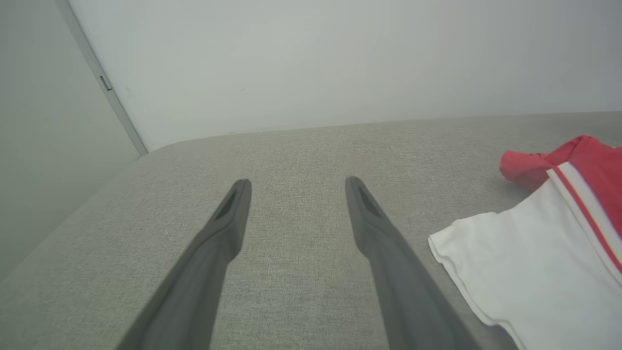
Between the garment at (544, 263) and the spot at (239, 150), the distance is 38.1 centimetres.
Looking at the spot at (383, 21) and the spot at (547, 295), the camera sits closer to the spot at (547, 295).
From where the picture was taken, the garment at (544, 263) is about 17.1 centimetres away.
The spot at (144, 73) appears at a camera distance of 57.4 centimetres.
Of the two, the spot at (538, 236) and the spot at (473, 68), the farther is the spot at (473, 68).
The 3D distance between the spot at (383, 21) and the spot at (547, 295) comes to 51.0 centimetres.
